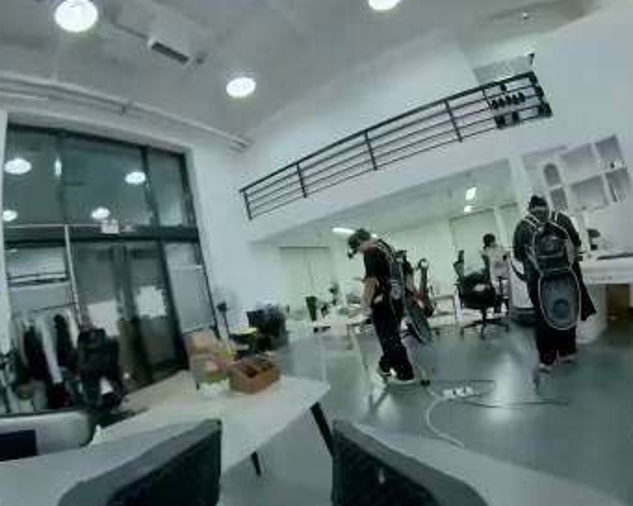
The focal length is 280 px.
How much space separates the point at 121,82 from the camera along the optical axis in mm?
3845

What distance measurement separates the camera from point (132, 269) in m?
4.043

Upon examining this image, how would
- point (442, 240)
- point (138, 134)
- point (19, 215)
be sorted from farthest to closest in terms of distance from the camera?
1. point (442, 240)
2. point (138, 134)
3. point (19, 215)

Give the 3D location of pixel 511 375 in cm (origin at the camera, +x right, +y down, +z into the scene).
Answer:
(176.0, 101.8, 214.1)

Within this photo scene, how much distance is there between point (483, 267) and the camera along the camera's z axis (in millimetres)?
3774

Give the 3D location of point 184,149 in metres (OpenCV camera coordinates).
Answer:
(-2.701, -2.267, 5.413)

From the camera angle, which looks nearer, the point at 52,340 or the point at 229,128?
the point at 52,340

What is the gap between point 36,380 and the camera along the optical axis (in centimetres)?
221.0

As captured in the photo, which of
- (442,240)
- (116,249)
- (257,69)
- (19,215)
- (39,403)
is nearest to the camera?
(39,403)

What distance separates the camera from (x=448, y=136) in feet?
14.923

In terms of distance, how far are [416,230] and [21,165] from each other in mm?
9130

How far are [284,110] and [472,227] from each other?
19.452 ft

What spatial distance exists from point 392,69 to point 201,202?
4.540 m

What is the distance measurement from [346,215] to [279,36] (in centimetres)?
361.1

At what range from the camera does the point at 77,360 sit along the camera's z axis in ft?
6.534

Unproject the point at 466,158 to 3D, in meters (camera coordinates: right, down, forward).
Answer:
(2.411, -1.534, 4.292)

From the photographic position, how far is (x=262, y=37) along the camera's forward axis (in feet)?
14.316

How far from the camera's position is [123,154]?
14.507ft

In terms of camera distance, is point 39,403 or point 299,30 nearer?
point 39,403

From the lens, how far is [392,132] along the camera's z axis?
4.834m

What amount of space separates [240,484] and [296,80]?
6.530 meters

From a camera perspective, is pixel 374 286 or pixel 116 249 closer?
pixel 374 286

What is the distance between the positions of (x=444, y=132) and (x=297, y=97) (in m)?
3.207
